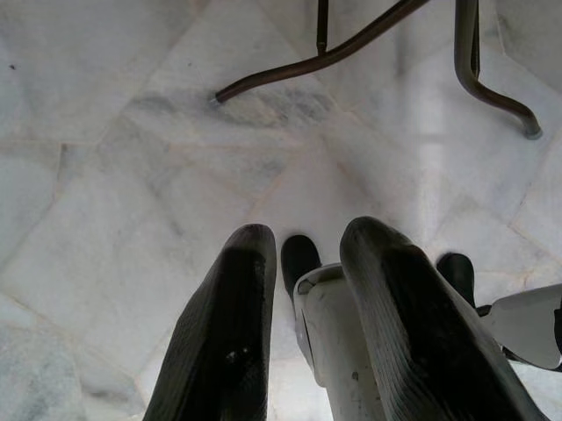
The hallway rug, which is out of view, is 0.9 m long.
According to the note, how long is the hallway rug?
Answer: The hallway rug is 0.9 m long.
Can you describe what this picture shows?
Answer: Two dark gripper fingers point down toward a pale, marble-like surface, with bent metal tubes at the top and white parts with dark rounded ends near the bottom.
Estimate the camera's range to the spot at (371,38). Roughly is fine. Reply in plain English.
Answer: Estimated at 490mm.
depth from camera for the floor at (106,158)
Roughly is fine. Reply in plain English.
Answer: It's 680mm away.
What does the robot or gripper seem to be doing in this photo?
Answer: Hovering with nothing between its fingers
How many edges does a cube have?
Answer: Twelve edges
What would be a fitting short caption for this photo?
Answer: Dark gripper fingers above pale marble
